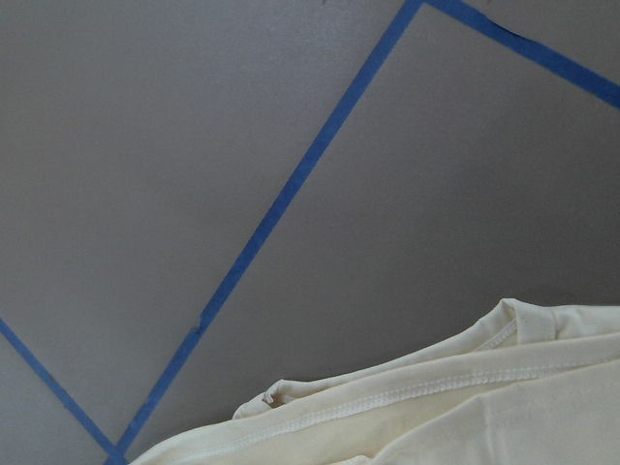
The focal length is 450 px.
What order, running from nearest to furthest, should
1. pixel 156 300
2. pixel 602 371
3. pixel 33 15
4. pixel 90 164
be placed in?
pixel 602 371, pixel 156 300, pixel 90 164, pixel 33 15

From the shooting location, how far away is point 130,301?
33.9 centimetres

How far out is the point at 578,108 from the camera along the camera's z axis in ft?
0.777

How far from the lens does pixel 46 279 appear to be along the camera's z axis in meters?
0.372

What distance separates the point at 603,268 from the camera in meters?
0.233

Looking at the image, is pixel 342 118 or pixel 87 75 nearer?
pixel 342 118

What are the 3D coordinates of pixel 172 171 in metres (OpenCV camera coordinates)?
(-0.101, -0.043, 0.327)

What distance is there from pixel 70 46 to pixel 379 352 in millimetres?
342

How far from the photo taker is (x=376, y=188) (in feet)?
0.904

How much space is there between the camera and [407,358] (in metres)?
0.267

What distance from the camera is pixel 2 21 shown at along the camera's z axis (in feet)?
1.303

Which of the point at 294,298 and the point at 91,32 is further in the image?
the point at 91,32

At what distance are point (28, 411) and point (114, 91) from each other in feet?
0.908

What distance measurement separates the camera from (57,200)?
36.8 centimetres

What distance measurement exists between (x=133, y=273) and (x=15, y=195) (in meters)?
0.147

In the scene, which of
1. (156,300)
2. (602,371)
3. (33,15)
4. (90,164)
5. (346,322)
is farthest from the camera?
(33,15)

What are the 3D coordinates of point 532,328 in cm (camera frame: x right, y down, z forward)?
(12.0, 5.3, 24.3)

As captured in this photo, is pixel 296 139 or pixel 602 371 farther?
pixel 296 139

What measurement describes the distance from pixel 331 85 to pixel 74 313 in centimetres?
26.9

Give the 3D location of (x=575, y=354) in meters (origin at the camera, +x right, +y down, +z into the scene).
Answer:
(0.140, 0.065, 0.236)

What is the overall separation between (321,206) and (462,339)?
116 mm

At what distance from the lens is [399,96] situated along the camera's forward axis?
0.888ft

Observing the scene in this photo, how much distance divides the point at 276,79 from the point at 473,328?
20.0 centimetres
